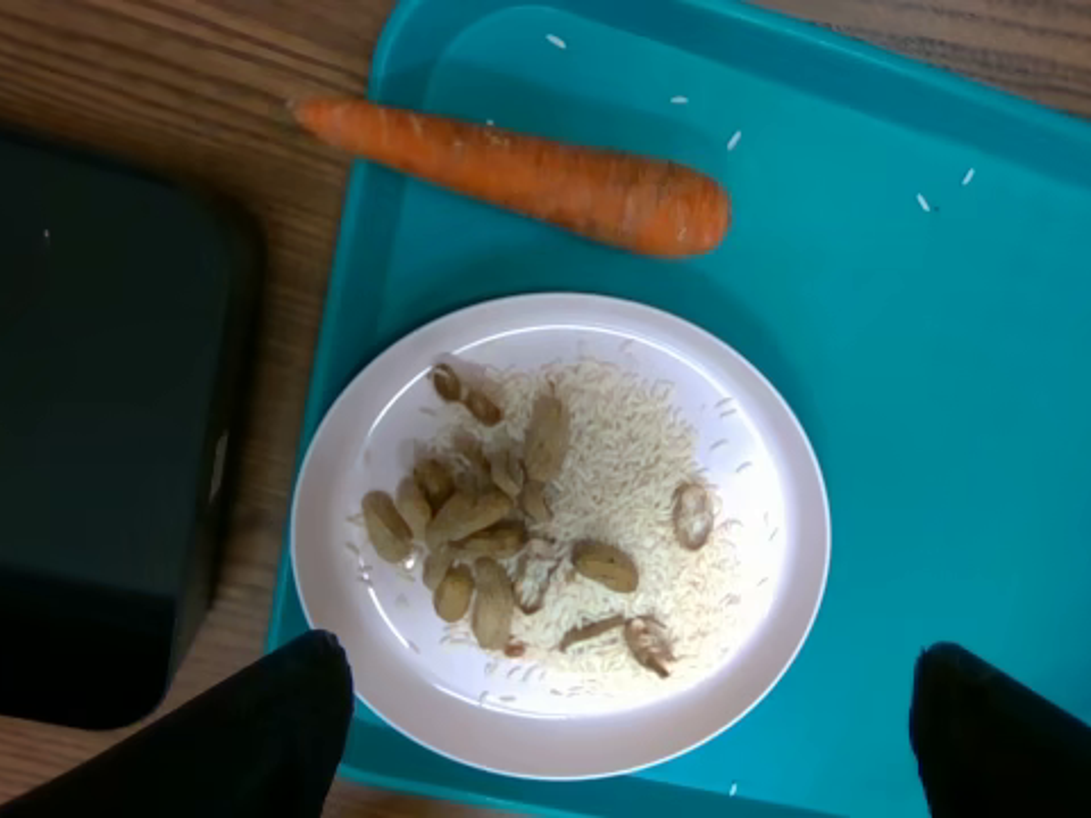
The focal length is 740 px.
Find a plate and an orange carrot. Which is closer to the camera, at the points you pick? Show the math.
Plate: pixel (498, 716), depth ≈ 28.8 cm
Orange carrot: pixel (639, 203), depth ≈ 21.8 cm
Comparison: 21.8 < 28.8
Answer: orange carrot
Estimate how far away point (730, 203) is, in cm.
24.6
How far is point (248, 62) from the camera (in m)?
0.23
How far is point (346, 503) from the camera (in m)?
0.26
